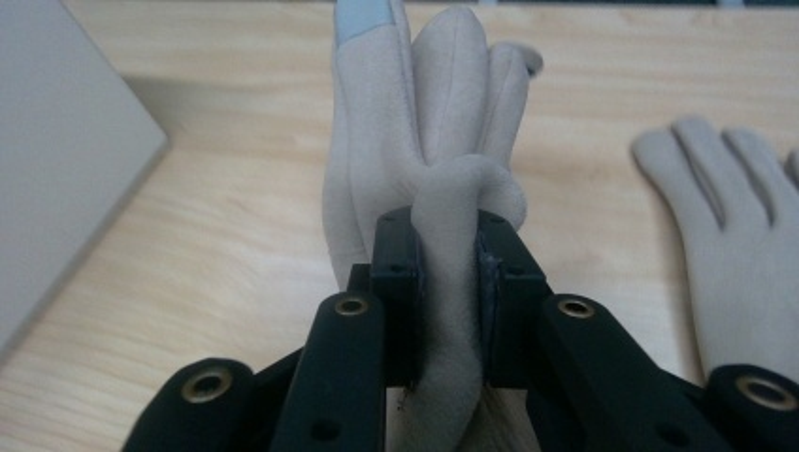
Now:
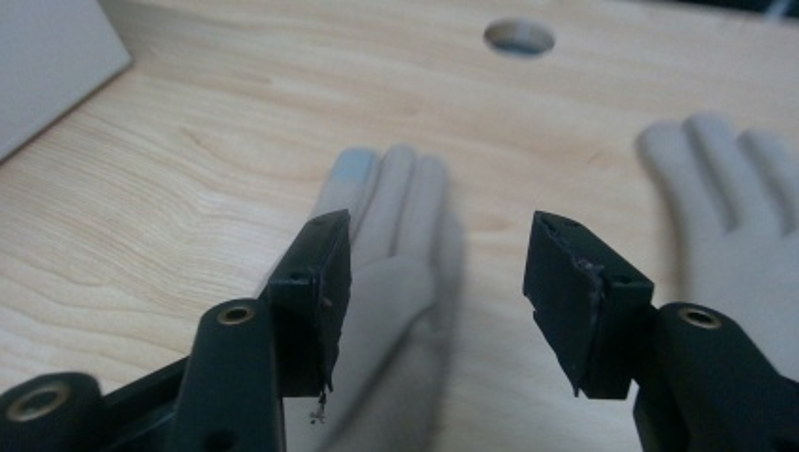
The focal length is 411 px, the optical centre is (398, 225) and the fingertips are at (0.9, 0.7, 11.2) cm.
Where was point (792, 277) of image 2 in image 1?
[779, 265]
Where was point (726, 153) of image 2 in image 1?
[709, 153]
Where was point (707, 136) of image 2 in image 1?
[690, 138]
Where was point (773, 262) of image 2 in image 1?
[762, 253]
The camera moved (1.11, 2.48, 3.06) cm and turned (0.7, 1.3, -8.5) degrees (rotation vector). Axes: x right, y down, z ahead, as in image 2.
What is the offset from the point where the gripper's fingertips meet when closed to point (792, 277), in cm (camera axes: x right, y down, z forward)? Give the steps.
Match in image 1: (779, 265)
Lens distortion: small
Without the rotation = (779, 265) rotated by (-0.7, -1.3, 8.5) degrees = (753, 323)
Disparity in y = 323 - 277 = 46 px
Pixels from centre = 323 - 225 = 98 px
Depth = (focal length * move down - pixels from centre * move ahead) / disparity = (411 * 2.48 - 98 * 3.06) / 46 = (1019.28 - 299.88) / 46 = 719.4 / 46 = 15.6 cm
Right of the camera = (x - centre x) * depth / focal length = (792 - 398) * 15.6 / 411 = 15.0 cm
Down from the camera = (y - centre y) * depth / focal length = (277 - 225) * 15.6 / 411 = 2.0 cm
Offset = (right, down, depth) - fingertips = (15.0, 2.0, 15.6) - (0.9, 0.7, 11.2) = (14.1, 1.3, 4.4) cm
Between the fingers? no
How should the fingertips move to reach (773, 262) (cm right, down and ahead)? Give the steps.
Match in image 1: (762, 253)
Lens distortion: small
Without the rotation = (762, 253) rotated by (-0.7, -1.3, 8.5) degrees = (738, 309)
Disparity in y = 309 - 262 = 47 px
Pixels from centre = 309 - 225 = 84 px
Depth = (focal length * move down - pixels from centre * move ahead) / disparity = (411 * 2.48 - 84 * 3.06) / 47 = (1019.28 - 257.04) / 47 = 762.24 / 47 = 16.2 cm
Right of the camera = (x - centre x) * depth / focal length = (773 - 398) * 16.2 / 411 = 14.8 cm
Down from the camera = (y - centre y) * depth / focal length = (262 - 225) * 16.2 / 411 = 1.5 cm
Offset = (right, down, depth) - fingertips = (14.8, 1.5, 16.2) - (0.9, 0.7, 11.2) = (13.9, 0.8, 5.0) cm
Between the fingers? no
